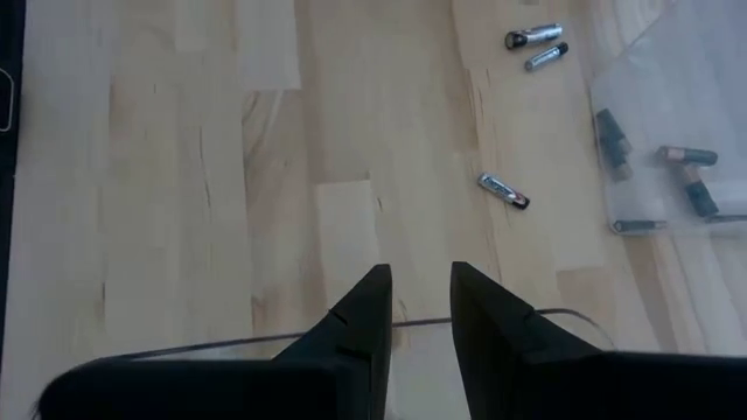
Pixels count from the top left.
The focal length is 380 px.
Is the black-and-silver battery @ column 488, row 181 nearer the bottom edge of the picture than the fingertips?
no

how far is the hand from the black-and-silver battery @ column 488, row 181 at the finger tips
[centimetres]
21 centimeters

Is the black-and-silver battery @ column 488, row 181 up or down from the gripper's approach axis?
down

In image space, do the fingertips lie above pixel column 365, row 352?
yes

